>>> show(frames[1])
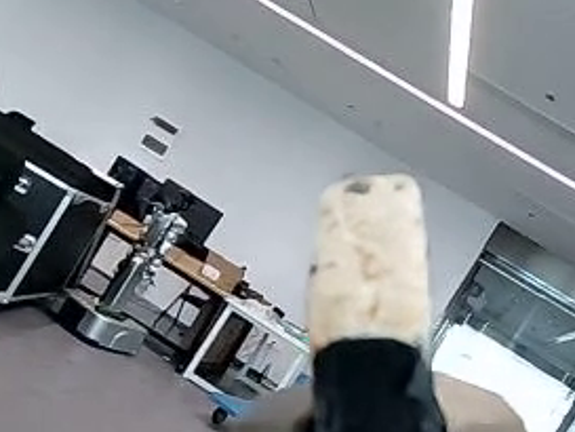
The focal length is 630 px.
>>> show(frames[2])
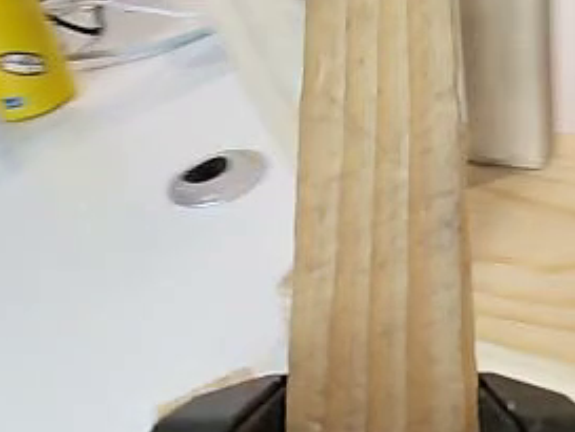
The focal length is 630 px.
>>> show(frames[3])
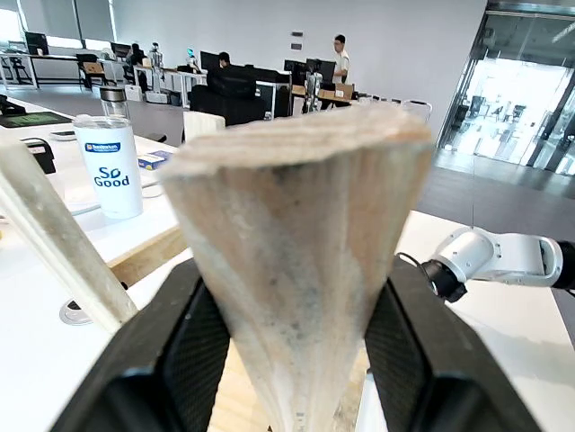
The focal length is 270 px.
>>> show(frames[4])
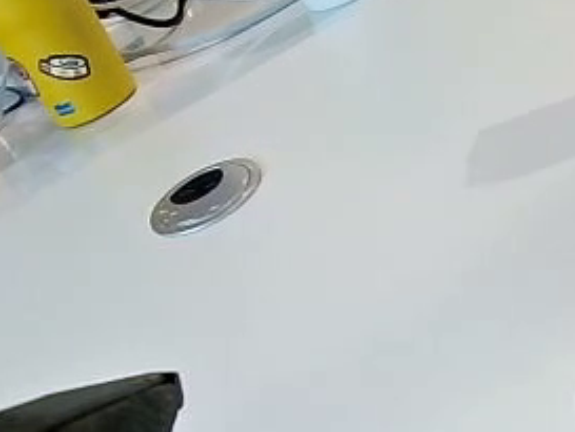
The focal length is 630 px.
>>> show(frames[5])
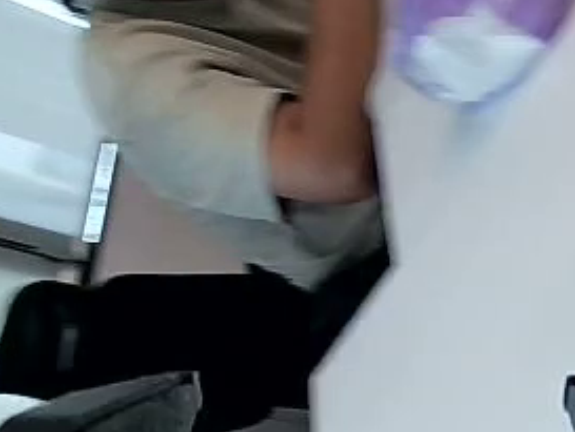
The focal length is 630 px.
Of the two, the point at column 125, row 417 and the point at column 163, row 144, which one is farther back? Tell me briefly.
The point at column 163, row 144.
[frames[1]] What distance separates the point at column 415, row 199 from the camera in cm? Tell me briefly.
It's roughly 8.3 cm from the lens.
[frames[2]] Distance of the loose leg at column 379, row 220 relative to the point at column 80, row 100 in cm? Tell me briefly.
They're about 51.1 cm apart.
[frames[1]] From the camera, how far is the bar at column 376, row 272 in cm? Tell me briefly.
It's 7.1 cm away.
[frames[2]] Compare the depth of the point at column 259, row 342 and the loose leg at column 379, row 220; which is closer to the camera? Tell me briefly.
The loose leg at column 379, row 220 is the nearer one.
